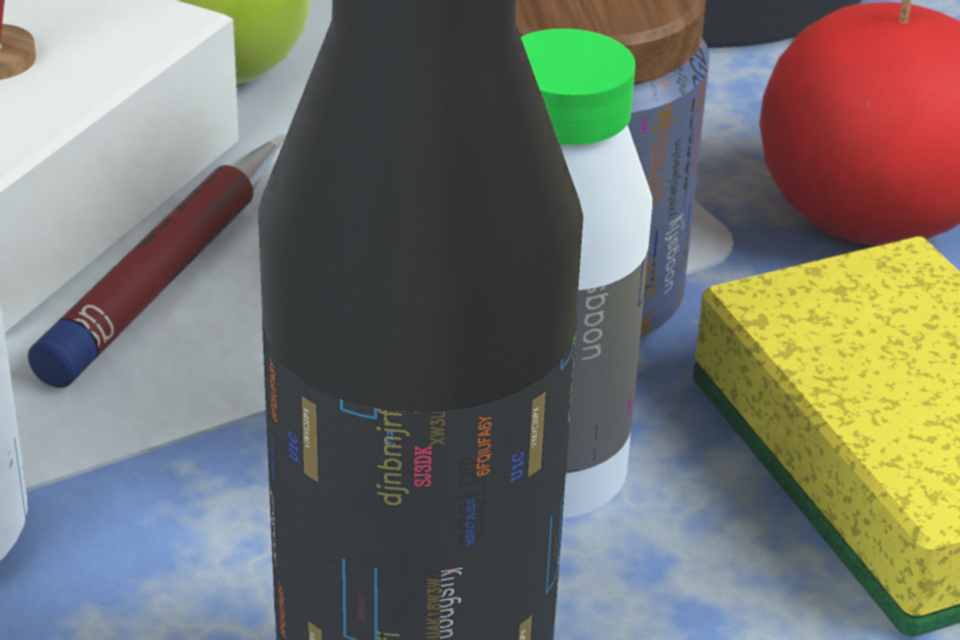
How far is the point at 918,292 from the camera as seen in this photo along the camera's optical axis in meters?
0.547

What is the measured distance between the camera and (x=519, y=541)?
39.8 centimetres

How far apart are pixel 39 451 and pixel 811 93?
9.33 inches

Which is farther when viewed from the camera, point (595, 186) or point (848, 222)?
point (848, 222)

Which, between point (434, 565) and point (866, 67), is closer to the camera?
point (434, 565)

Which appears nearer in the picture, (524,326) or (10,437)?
(524,326)

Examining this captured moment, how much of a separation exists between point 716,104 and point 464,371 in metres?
0.340

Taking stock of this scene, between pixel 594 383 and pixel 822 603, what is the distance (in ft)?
0.251

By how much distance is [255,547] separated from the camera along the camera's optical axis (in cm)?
50.6

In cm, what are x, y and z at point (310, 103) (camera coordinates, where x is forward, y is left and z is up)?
(35.8, 2.9, 3.8)

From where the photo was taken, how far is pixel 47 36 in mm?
610

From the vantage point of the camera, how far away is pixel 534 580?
410mm

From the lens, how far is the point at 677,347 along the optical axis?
1.891 feet

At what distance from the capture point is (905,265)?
1.828 ft

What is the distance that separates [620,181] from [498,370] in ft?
0.371

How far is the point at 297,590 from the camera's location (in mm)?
410

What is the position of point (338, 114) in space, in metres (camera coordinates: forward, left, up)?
(0.351, 0.024, 0.035)
